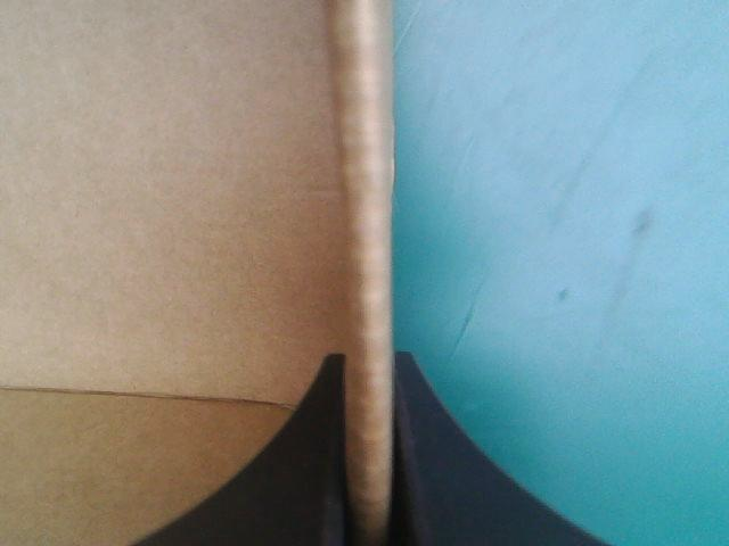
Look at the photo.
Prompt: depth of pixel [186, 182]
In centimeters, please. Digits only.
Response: 20.7

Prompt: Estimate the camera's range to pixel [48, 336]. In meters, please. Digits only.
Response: 0.225

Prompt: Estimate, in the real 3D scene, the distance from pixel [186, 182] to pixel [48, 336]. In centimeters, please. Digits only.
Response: 8.6

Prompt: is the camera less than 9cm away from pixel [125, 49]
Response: no

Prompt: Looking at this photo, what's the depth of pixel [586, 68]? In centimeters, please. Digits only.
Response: 19.9

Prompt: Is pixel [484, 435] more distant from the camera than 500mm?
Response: no

